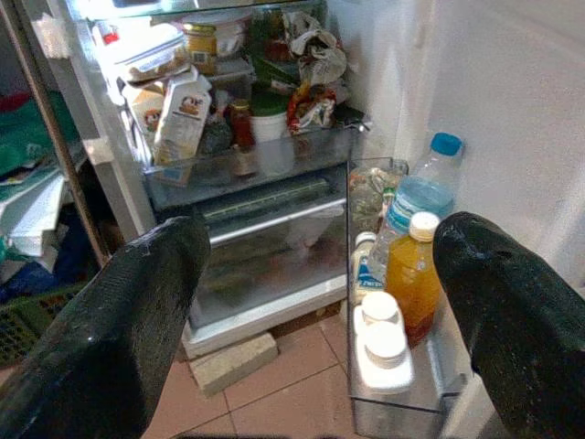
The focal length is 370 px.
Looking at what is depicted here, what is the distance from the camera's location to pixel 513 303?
0.068 meters

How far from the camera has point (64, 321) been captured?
60 millimetres

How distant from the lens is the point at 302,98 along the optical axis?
79.8cm

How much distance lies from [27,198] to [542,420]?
32.07 inches

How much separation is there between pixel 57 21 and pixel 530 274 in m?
0.544

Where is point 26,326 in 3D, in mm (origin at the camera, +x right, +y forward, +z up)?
(-588, 824, -236)

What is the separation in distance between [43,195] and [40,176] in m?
0.049

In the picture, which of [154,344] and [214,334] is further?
[214,334]

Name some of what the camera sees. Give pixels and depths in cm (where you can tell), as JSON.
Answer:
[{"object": "lidded jar", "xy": [204, 41], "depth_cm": 73.0}, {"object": "orange juice bottle", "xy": [412, 283]}, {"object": "blue-capped water bottle", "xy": [423, 187]}, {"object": "open fridge", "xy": [246, 183]}]

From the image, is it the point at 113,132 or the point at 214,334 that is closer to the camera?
the point at 113,132

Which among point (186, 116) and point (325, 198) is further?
point (325, 198)

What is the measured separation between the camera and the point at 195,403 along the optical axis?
86.1 cm

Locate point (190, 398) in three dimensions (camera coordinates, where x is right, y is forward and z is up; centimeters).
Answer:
(-24.2, 87.0, -41.5)

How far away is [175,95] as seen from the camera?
672 millimetres

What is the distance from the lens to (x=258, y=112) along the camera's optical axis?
769 mm

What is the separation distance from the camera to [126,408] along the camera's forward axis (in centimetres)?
6.2

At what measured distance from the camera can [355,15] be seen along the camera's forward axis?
2.467 feet

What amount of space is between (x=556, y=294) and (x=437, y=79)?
2.026 ft
